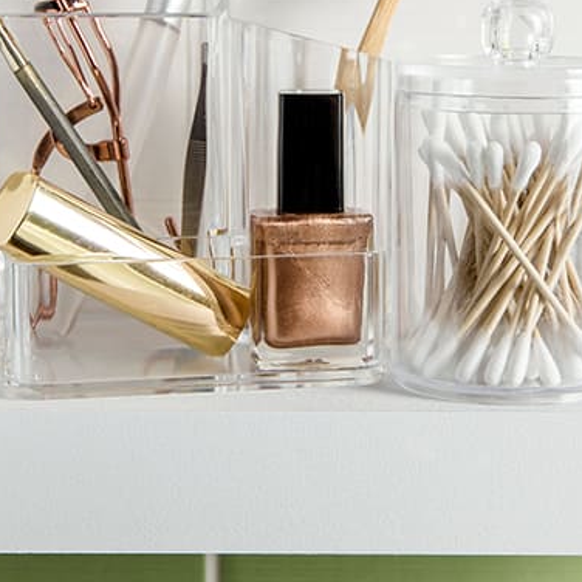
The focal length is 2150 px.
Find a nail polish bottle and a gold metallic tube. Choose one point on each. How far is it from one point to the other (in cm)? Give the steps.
Nail polish bottle: at (308, 243), depth ~ 57.2 cm
Gold metallic tube: at (115, 263), depth ~ 56.2 cm
Difference in the image plane ~ 5.0 cm
Depth difference = 57.2 - 56.2 = 1.0 cm
Distance = sqrt(difference in the image plane**2 + depth difference**2) = sqrt(5.0**2 + 1.0**2) = 5.1 cm
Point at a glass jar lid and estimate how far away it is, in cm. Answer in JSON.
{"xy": [519, 61], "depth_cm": 58.7}
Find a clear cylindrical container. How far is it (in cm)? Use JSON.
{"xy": [516, 219], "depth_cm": 56.2}
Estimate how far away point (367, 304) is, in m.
0.580
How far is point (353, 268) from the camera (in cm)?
57.6
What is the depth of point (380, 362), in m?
0.587
